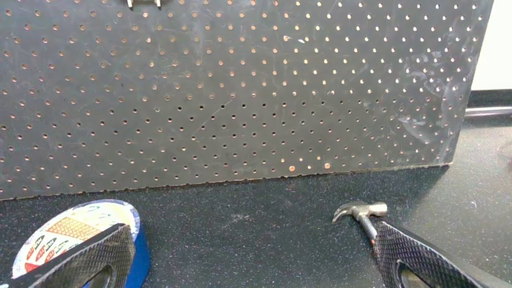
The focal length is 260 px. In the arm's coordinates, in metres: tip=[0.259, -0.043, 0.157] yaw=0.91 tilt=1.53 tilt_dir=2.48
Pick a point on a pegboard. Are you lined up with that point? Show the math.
Pegboard: pixel (241, 95)
Spot straight below the gripper: below the image
Offset right in the image ≈ -0.019 m
Offset up in the image ≈ 0.233 m
Image right, in the arm's axes = (cos(yaw), sin(yaw)) = (cos(0.91), sin(0.91)) = (0.614, 0.790)
Image up, in the arm's axes = (-sin(yaw), cos(yaw)) = (-0.790, 0.614)
Move = offset right * image right + offset up * image up = -0.019 * (0.614, 0.790) + 0.233 * (-0.790, 0.614) = (-0.196, 0.128) m
New position = tip + move = (0.259, -0.043) + (-0.196, 0.128) = (0.063, 0.085) m
Distance to move = sqrt((-0.196)^2 + 0.128^2) = 0.234 m
Lined up (within 0.02 m)? 0.234 >= 0.02, so no
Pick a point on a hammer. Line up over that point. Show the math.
Hammer: pixel (364, 215)
Spot straight below the gripper: below the image
Offset right in the image ≈ 0.124 m
Offset up in the image ≈ 0.143 m
Image right, in the arm's axes = (cos(yaw), sin(yaw)) = (cos(0.91), sin(0.91)) = (0.614, 0.790)
Image up, in the arm's axes = (-sin(yaw), cos(yaw)) = (-0.790, 0.614)
Move = offset right * image right + offset up * image up = 0.124 * (0.614, 0.790) + 0.143 * (-0.790, 0.614) = (-0.037, 0.186) m
New position = tip + move = (0.259, -0.043) + (-0.037, 0.186) = (0.222, 0.143) m
Distance to move = sqrt((-0.037)^2 + 0.186^2) = 0.190 m
Lined up already (within 0.02 m)? 0.190 >= 0.02, so no
